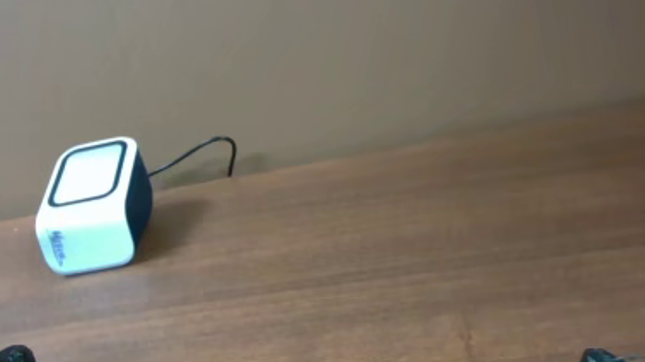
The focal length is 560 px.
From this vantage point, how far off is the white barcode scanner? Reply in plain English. The scene depth at the white barcode scanner is 511 mm.
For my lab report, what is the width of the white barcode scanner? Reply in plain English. In reality, the white barcode scanner is 107 mm wide.
